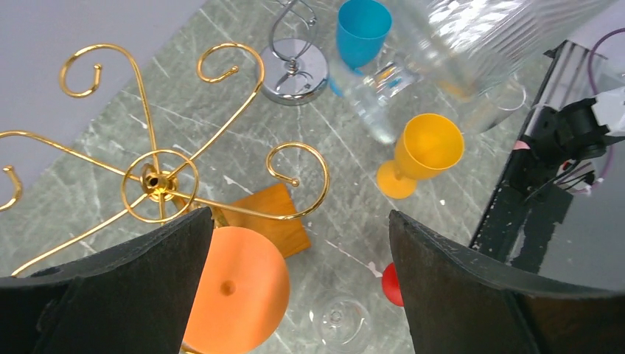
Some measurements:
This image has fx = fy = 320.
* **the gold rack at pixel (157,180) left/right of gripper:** left
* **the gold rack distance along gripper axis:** 63 millimeters
